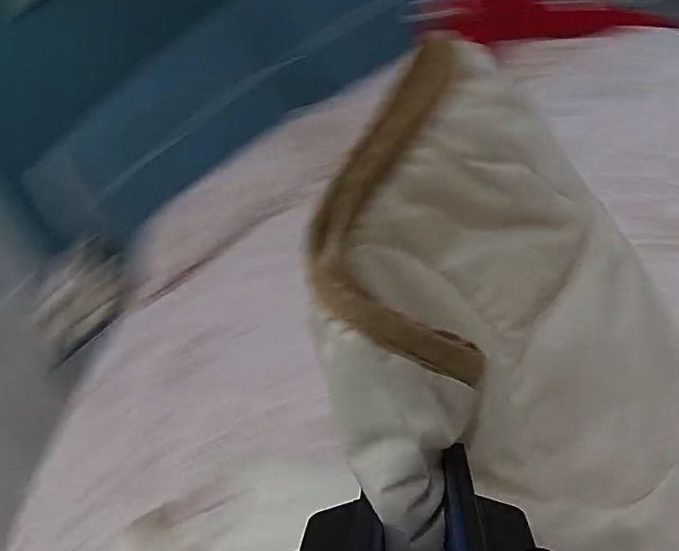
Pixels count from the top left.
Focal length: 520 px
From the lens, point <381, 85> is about 1358 millimetres away.
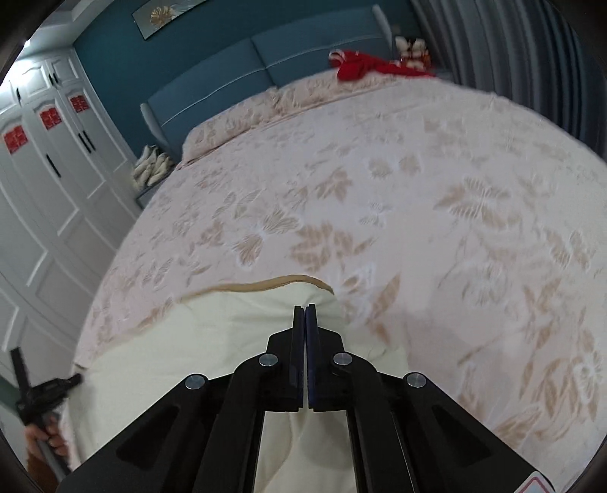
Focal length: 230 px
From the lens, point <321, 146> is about 626 millimetres away.
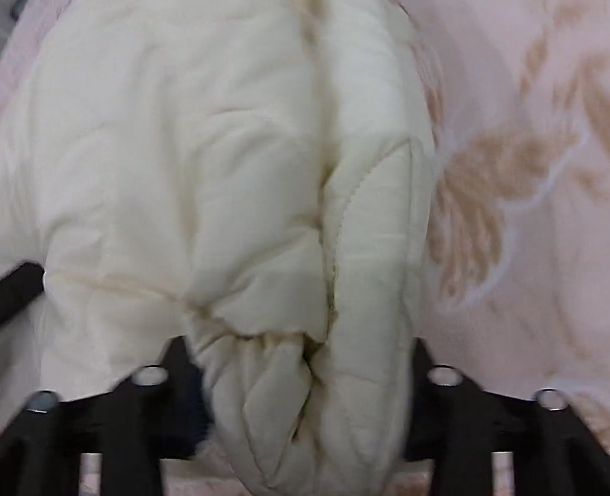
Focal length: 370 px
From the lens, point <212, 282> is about 93 millimetres away.
